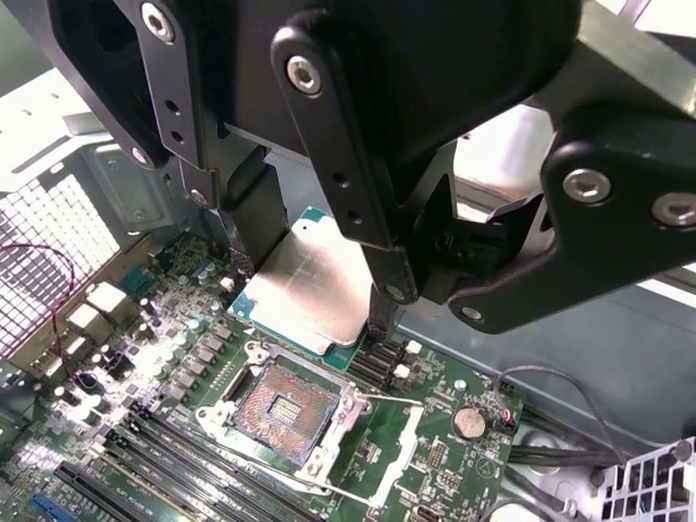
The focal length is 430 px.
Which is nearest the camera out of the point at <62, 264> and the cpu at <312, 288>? the cpu at <312, 288>
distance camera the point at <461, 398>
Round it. 30 cm
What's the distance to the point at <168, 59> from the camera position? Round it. 7 cm
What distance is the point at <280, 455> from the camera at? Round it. 27 cm
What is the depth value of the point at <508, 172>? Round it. 43 cm
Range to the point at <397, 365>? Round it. 30 cm
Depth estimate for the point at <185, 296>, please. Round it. 34 cm
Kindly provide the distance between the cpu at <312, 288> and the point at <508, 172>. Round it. 34 cm
